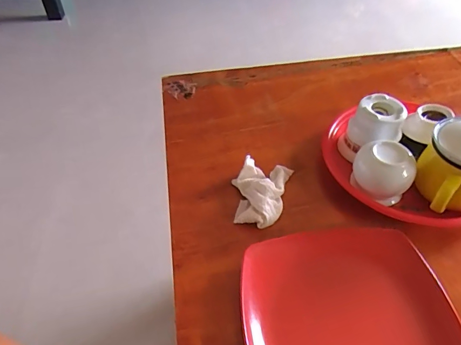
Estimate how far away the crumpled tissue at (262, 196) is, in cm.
49.2
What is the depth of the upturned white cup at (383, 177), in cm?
48.2
